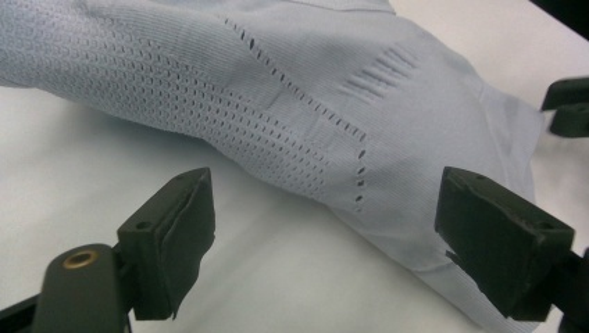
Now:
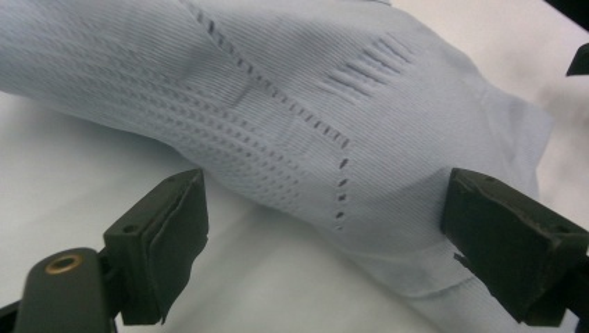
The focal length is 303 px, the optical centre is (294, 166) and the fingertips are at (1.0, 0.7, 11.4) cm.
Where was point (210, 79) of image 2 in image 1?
[249, 86]
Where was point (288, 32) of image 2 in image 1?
[314, 46]
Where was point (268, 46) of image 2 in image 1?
[298, 58]
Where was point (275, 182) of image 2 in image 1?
[303, 172]
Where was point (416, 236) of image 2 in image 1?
[424, 216]
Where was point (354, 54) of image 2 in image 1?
[369, 62]
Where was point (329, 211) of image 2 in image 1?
[350, 195]
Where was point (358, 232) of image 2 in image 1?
[375, 213]
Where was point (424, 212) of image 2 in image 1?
[431, 195]
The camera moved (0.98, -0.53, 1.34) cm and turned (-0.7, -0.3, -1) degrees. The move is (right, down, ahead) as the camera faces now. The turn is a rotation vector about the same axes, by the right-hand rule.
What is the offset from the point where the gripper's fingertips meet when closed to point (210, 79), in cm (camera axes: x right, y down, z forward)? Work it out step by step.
Same point in image 1: (249, 86)
Lens distortion: small
With the camera's turn undone = (249, 86) rotated by (0.7, 0.3, 1) degrees = (252, 81)
Shift in x = 252 − 210 = 42 px
Pixels from centre = 252 − 294 = -42 px
Depth = (focal length × move right − pixels from centre × move ahead) ÷ shift = (303 × 0.98 − (-42) × 1.34) ÷ 42 = (296.94 − (-56.28)) ÷ 42 = 353.22 ÷ 42 = 8.4 cm
Right of the camera = (x − centre x) × depth ÷ focal length = (210 − 294) × 8.4 ÷ 303 = -2.3 cm
Down from the camera = (y − centre y) × depth ÷ focal length = (79 − 166) × 8.4 ÷ 303 = -2.4 cm
Offset = (right, down, depth) − fingertips = (-2.3, -2.4, 8.4) − (1.0, 0.7, 11.4) = (-3.3, -3.1, -3.0) cm
Between the fingers? no
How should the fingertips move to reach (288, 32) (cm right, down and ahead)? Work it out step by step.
Same point in image 1: (314, 46)
Lens distortion: small
With the camera's turn undone = (314, 46) rotated by (0.7, 0.3, 1) degrees = (318, 42)
Shift in x = 318 − 288 = 30 px
Pixels from centre = 318 − 294 = 24 px
Depth = (focal length × move right − pixels from centre × move ahead) ÷ shift = (303 × 0.98 − 24 × 1.34) ÷ 30 = (296.94 − 32.16) ÷ 30 = 264.78 ÷ 30 = 8.8 cm
Right of the camera = (x − centre x) × depth ÷ focal length = (288 − 294) × 8.8 ÷ 303 = -0.2 cm
Down from the camera = (y − centre y) × depth ÷ focal length = (32 − 166) × 8.8 ÷ 303 = -3.9 cm
Offset = (right, down, depth) − fingertips = (-0.2, -3.9, 8.8) − (1.0, 0.7, 11.4) = (-1.2, -4.6, -2.6) cm
Between the fingers? no
